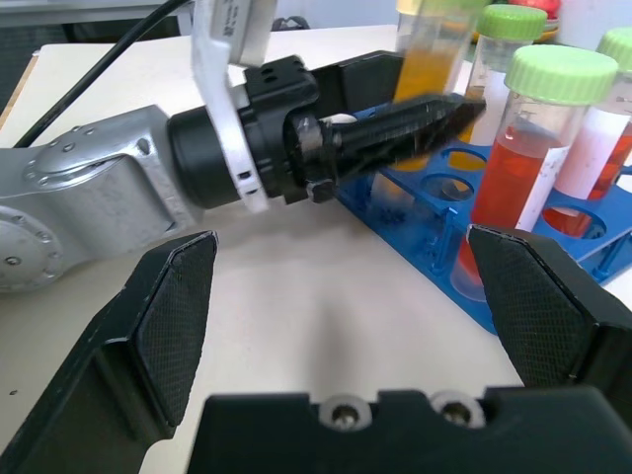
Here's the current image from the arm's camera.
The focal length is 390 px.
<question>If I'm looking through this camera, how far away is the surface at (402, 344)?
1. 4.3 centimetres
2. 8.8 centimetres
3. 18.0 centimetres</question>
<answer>3</answer>
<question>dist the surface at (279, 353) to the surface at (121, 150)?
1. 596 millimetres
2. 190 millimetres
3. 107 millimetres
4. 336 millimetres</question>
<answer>3</answer>
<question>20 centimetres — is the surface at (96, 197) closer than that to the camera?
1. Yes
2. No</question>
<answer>1</answer>
